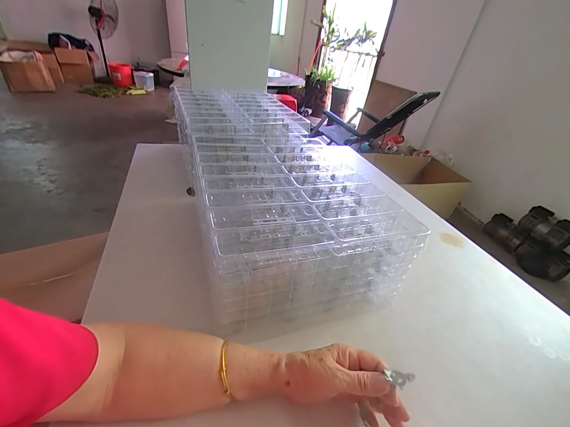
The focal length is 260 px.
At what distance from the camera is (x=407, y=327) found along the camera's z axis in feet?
1.566

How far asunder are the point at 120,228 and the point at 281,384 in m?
0.478

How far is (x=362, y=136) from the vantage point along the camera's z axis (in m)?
2.479

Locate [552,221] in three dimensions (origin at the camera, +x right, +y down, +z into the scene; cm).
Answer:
(186.1, 5.7, 182.9)

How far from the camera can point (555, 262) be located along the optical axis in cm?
180.3

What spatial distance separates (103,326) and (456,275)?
2.210 feet

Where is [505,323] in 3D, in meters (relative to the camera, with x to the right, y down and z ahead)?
(0.428, 0.214, 0.511)

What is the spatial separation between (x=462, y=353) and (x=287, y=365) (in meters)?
0.327

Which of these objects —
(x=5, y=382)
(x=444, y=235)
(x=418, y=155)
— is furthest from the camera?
(x=418, y=155)

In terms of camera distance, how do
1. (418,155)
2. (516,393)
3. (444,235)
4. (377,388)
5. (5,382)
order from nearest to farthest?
(5,382)
(377,388)
(516,393)
(444,235)
(418,155)

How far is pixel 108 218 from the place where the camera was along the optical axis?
6.033 ft

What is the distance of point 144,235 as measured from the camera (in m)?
0.579

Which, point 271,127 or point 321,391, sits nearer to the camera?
point 321,391

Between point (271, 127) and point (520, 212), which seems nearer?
point (271, 127)

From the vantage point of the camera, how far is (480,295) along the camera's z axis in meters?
0.561

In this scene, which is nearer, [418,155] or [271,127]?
[271,127]

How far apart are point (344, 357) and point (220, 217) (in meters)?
0.266

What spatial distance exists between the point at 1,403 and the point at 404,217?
1.696 ft

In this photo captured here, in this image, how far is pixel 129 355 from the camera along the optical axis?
0.305 meters

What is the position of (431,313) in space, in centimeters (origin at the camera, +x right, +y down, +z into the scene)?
(28.1, 19.2, 50.4)

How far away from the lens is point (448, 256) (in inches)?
25.85

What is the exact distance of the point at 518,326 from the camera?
509 mm

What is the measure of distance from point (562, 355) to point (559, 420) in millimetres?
138
